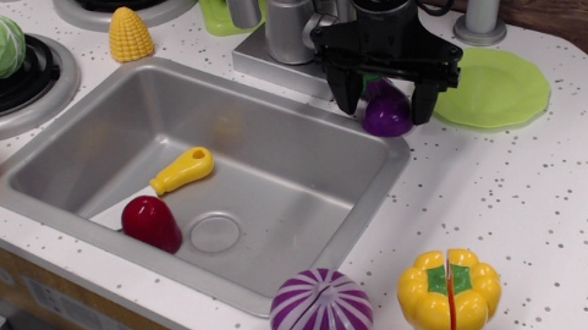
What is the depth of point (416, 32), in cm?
49.1
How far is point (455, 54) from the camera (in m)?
0.477
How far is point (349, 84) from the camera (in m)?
0.522
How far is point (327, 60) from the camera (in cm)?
50.6
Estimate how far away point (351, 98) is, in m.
0.536
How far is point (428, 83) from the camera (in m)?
0.488
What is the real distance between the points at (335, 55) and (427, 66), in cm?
6.4
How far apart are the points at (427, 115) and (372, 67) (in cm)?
5.1
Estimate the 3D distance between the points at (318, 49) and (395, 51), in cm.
6.1
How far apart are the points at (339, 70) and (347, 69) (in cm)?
0.8
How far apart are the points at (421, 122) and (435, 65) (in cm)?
5.1
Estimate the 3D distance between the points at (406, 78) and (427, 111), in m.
0.028
